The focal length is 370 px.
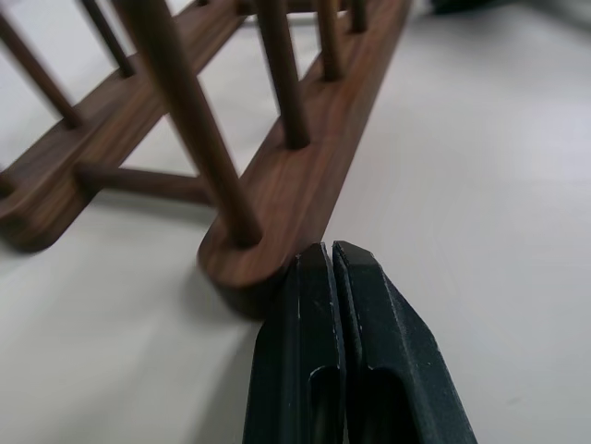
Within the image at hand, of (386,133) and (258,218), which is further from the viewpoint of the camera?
(386,133)

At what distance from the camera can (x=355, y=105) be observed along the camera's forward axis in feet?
0.398

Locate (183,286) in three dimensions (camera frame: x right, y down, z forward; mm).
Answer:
(-31, 17, 102)

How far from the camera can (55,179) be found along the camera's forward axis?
4.80 inches

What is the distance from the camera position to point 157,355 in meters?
0.089

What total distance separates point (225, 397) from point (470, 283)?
63mm

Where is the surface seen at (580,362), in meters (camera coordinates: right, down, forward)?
(0.058, 0.028, 0.073)

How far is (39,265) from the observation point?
0.380 feet

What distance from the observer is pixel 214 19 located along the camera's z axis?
0.193m

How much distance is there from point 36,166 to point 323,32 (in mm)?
108

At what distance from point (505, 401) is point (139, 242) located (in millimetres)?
104

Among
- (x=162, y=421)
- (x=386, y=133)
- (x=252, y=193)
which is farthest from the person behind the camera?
(x=386, y=133)

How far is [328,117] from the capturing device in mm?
118

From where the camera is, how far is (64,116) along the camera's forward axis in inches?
5.35

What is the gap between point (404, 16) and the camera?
17.2cm

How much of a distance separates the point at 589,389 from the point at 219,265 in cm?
8.0

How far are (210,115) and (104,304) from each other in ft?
0.216

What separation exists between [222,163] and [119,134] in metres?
0.094

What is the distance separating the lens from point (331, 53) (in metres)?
0.123

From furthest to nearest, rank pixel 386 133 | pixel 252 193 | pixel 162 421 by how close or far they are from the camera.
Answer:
pixel 386 133 → pixel 252 193 → pixel 162 421

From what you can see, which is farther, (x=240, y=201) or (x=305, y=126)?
(x=305, y=126)

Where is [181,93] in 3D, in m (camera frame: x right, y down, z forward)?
(-0.020, -0.022, 0.062)

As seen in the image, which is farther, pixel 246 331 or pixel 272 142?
pixel 272 142
